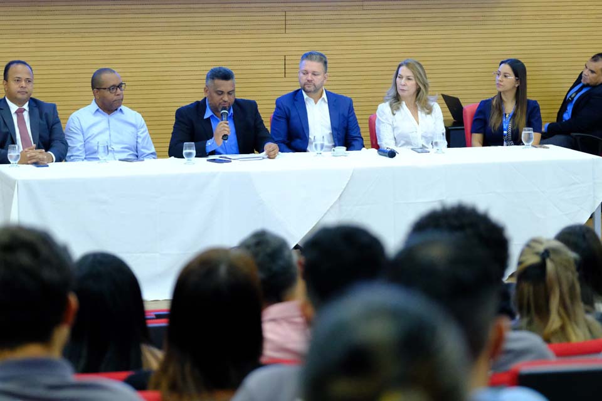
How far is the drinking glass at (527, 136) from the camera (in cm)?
916.3
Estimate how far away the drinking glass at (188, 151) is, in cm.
820.3
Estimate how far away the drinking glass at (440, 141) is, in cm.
905.3
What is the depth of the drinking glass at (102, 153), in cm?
841.6
